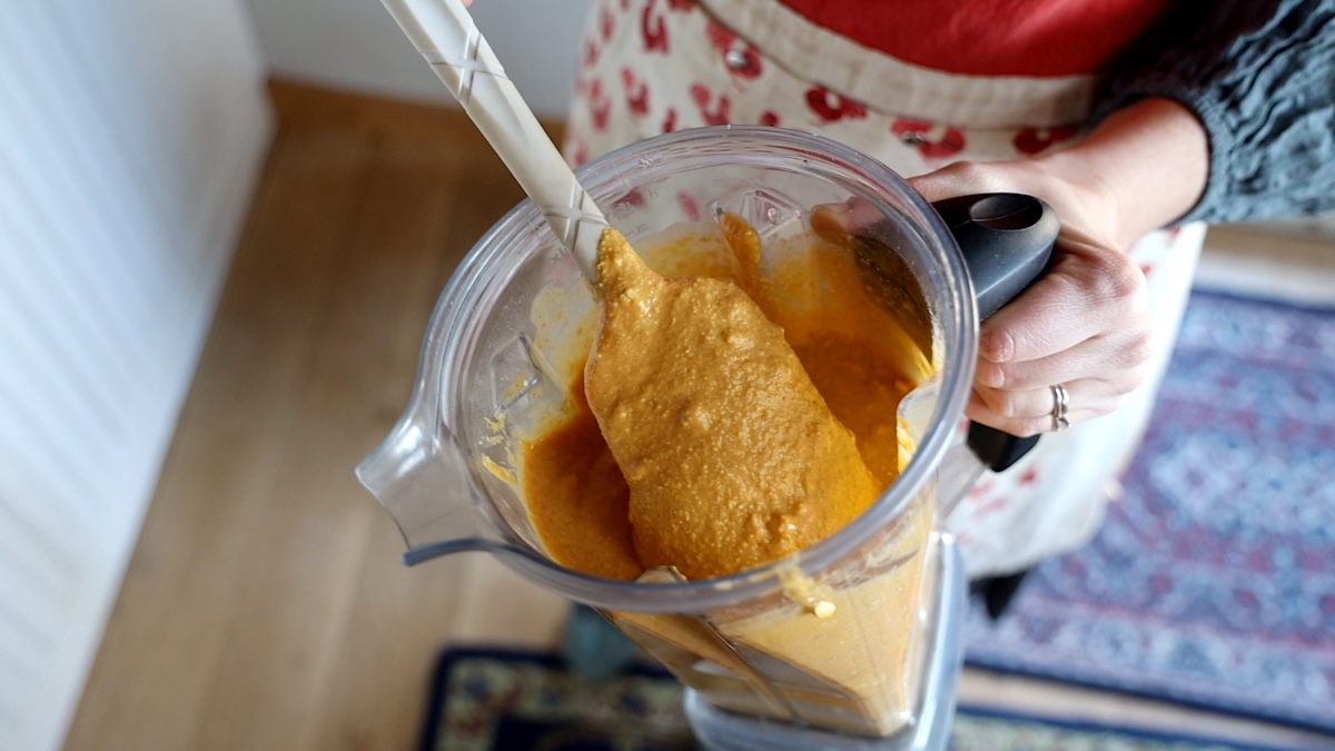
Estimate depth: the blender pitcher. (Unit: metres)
0.452 m
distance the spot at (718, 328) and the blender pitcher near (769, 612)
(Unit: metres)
0.087 m
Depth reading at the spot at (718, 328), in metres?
0.476 m
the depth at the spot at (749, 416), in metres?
0.466 m
